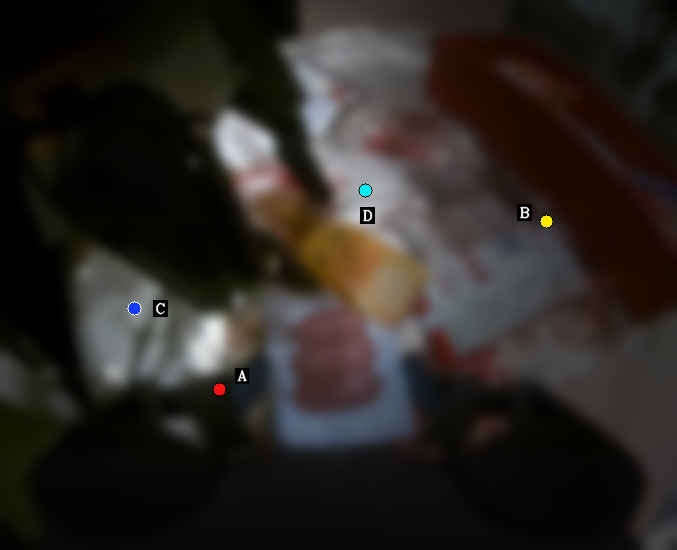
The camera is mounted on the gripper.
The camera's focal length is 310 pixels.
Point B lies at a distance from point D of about 143 millimeters.
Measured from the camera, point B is 202 millimeters away.
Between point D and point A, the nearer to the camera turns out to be point A.
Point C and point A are 138 millimeters apart.
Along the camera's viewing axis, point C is 182 millimeters out.
